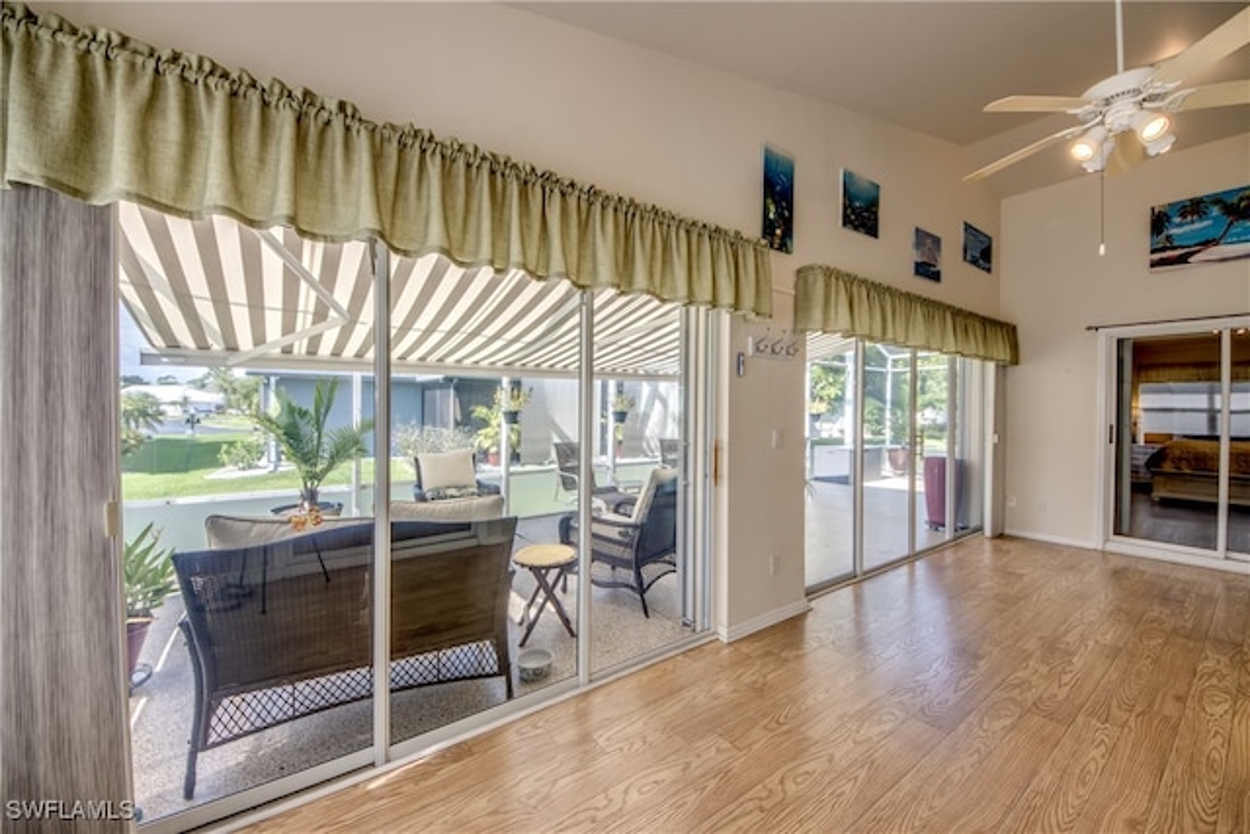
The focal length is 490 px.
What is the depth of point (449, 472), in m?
2.262
